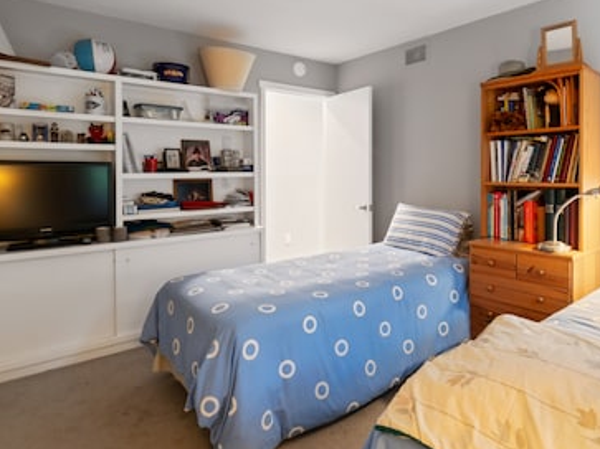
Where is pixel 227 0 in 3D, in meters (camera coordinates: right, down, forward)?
(-0.48, -1.56, 2.92)

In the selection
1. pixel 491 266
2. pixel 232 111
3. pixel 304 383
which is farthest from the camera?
pixel 232 111

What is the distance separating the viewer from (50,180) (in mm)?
3156

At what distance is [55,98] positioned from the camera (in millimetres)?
3272

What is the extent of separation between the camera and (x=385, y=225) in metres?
4.00

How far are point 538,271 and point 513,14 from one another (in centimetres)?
186

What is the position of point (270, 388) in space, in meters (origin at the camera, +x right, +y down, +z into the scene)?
(-0.10, 0.70, 1.95)

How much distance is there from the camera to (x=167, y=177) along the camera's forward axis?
11.8ft

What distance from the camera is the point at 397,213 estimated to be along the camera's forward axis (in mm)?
3465

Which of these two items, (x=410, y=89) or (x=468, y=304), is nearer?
(x=468, y=304)

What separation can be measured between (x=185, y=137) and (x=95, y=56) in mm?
898

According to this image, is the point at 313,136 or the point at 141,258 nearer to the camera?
the point at 141,258

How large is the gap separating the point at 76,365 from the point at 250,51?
2.84 meters

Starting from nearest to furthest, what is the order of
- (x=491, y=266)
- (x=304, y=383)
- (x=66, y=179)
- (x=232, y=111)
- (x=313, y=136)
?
(x=304, y=383) < (x=491, y=266) < (x=66, y=179) < (x=232, y=111) < (x=313, y=136)

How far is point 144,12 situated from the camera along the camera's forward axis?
3256 mm

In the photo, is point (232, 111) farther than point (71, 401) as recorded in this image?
Yes

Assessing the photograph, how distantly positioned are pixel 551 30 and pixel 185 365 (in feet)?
9.46

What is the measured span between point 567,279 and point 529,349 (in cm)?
121

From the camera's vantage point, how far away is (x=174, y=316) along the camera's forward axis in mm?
2432

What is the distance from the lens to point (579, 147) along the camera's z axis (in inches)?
86.8

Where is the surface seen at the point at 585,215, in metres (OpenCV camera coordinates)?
(1.69, -0.05, 2.26)

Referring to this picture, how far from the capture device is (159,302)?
2656mm

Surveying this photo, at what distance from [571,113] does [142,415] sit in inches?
115
